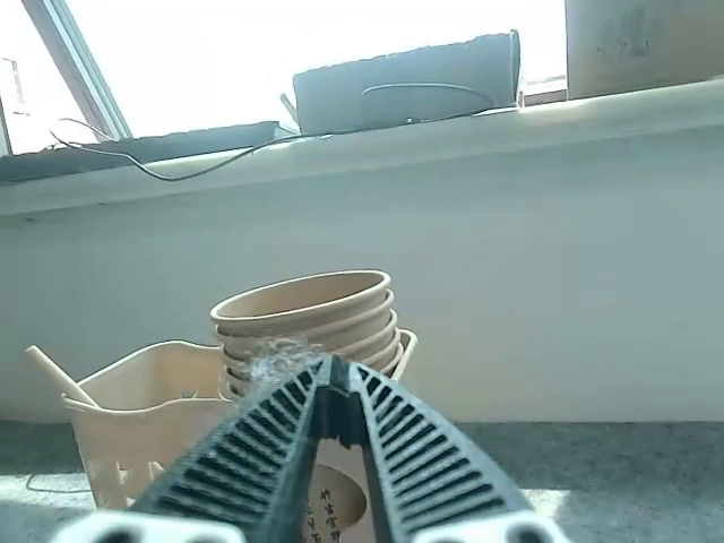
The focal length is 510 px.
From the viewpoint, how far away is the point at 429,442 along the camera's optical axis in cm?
9.6

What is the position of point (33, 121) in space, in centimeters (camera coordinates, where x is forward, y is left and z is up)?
(84.7, 56.7, 25.0)

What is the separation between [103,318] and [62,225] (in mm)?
109

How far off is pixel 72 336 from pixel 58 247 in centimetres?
10.2

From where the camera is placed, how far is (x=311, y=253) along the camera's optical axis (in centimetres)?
48.8

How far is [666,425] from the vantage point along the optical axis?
42.7 centimetres

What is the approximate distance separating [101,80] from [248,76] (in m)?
0.270

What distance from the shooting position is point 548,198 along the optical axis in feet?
1.395

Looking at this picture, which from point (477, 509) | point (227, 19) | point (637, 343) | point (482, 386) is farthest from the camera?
point (227, 19)

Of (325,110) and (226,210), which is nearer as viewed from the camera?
(325,110)

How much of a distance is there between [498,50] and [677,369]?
0.297m

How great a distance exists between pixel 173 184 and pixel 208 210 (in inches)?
1.56

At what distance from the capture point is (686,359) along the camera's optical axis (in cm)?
42.3

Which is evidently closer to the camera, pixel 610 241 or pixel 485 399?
pixel 610 241

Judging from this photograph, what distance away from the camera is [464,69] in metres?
0.402

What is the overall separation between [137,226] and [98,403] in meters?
0.333

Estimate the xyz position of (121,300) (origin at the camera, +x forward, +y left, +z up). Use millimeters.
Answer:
(554, 274, -31)

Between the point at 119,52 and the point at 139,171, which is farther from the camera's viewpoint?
the point at 119,52

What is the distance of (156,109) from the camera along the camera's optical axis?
915mm

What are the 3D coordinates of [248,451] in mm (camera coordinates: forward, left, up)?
(95, 23, -33)

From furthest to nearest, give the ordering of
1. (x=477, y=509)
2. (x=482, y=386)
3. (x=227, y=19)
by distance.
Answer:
(x=227, y=19) > (x=482, y=386) > (x=477, y=509)

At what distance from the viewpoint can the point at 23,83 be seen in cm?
82.6

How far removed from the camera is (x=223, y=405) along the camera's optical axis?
0.611ft
